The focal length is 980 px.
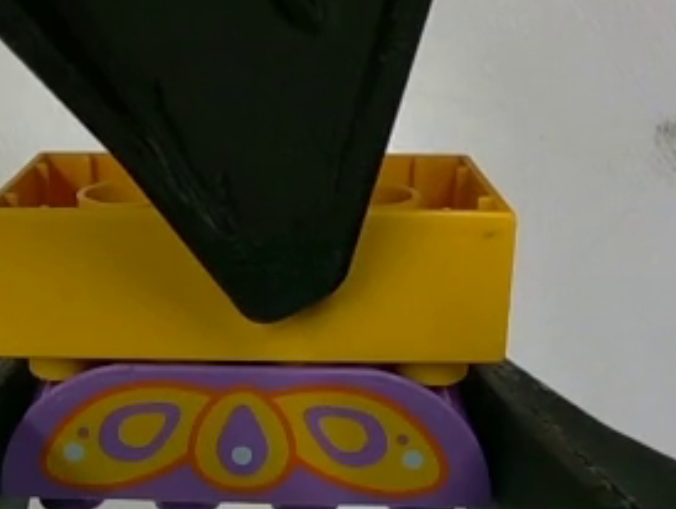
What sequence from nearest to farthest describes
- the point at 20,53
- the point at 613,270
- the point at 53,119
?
the point at 20,53, the point at 53,119, the point at 613,270

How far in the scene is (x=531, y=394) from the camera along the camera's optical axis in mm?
123

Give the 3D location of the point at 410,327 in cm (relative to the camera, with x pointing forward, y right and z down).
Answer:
(11.9, 0.9, 0.9)

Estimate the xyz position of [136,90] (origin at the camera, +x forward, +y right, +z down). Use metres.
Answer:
(0.092, -0.019, -0.016)

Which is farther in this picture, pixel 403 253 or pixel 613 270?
pixel 613 270

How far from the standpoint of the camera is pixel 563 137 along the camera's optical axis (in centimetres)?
34.8

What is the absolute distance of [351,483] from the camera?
12.4 cm

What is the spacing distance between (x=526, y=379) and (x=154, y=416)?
0.159 feet

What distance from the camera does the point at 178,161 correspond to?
0.323 feet

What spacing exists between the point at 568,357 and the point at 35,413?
0.239 metres

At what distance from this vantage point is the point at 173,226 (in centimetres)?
10.4

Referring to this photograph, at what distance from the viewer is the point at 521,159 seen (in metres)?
0.343

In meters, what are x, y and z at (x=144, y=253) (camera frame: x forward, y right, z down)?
(0.115, -0.023, 0.000)

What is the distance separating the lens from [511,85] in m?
0.350

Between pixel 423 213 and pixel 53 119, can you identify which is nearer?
pixel 423 213

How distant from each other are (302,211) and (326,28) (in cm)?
2.1

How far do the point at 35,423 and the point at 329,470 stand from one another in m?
0.037

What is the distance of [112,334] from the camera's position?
118mm

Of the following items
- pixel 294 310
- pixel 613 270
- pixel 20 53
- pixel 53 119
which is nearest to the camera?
pixel 20 53

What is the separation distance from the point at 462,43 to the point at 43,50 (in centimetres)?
27.8

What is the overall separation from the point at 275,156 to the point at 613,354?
0.256m

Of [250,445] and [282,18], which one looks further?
[250,445]

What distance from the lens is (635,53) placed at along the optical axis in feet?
1.186
